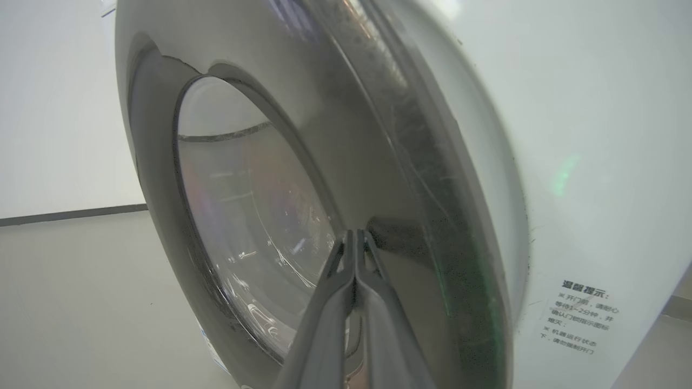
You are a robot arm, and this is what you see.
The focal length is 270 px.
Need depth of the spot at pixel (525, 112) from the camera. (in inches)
4.7 in
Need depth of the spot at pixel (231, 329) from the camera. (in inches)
14.1 in
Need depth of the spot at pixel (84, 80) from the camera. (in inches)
41.8 in
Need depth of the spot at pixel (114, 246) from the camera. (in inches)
42.9 in
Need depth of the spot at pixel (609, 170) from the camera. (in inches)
4.3 in
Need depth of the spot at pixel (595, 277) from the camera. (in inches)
4.9 in
